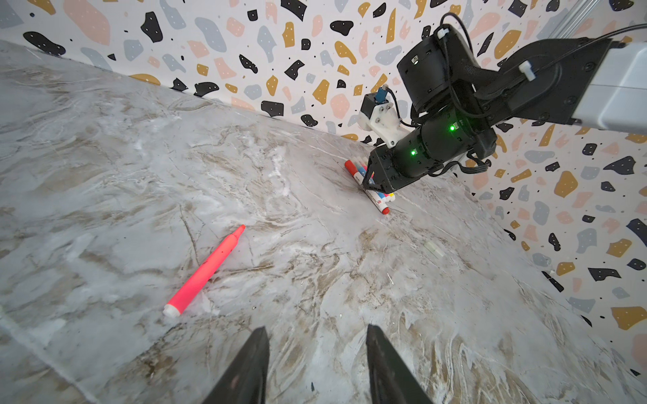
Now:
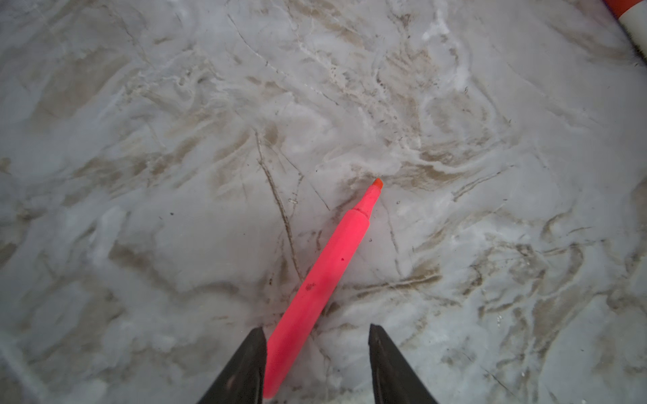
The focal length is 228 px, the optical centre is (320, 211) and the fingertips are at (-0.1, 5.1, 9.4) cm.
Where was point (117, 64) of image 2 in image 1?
[99, 171]
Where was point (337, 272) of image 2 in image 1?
[219, 258]
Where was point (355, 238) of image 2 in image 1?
[231, 247]
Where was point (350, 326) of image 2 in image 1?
[226, 287]
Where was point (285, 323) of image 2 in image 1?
[189, 284]
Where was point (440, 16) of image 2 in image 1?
[277, 169]
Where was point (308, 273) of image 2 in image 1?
[204, 263]
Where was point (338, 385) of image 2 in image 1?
[217, 314]
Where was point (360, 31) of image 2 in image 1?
[238, 170]
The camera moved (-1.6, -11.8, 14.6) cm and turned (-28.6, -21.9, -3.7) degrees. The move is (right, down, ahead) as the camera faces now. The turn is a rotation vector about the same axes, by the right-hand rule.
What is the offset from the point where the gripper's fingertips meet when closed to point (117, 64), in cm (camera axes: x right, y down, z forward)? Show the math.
In image 1: (99, 171)
Lens distortion: small
Corrected for the turn = (99, 171) rotated by (28.6, 21.9, 3.7) degrees = (205, 48)
Disparity in x = 205 - 117 = 88 px
Pixels from centre = 205 - 320 = -115 px
Depth = (focal length * move right - pixels from centre * move ahead) / disparity = (228 * (-1.6) - (-115) * 14.6) / 88 = (-364.8 - (-1679)) / 88 = 1314.2 / 88 = 14.9 cm
Right of the camera: about -13.2 cm
Down from the camera: about -9.0 cm
Offset = (right, down, depth) - fingertips = (-13.2, -9.0, 14.9) - (-0.1, 5.1, 9.4) = (-13.1, -14.1, 5.5) cm
Between the fingers? no
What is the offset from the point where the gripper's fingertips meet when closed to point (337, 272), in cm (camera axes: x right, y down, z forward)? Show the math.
In image 1: (219, 258)
Lens distortion: small
Corrected for the turn = (219, 258) rotated by (28.6, 21.9, 3.7) degrees = (313, 137)
Disparity in y = 137 - 272 = -135 px
Pixels from centre = 137 - 211 = -74 px
Depth = (focal length * move down - pixels from centre * move ahead) / disparity = (228 * (-11.8) - (-74) * 14.6) / (-135) = (-2690.4 - (-1080.4)) / (-135) = -1610 / (-135) = 11.9 cm
Right of the camera: about 0.9 cm
Down from the camera: about 3.0 cm
Offset = (right, down, depth) - fingertips = (0.9, 3.0, 11.9) - (-0.1, 5.1, 9.4) = (1.0, -2.1, 2.5) cm
Between the fingers? no
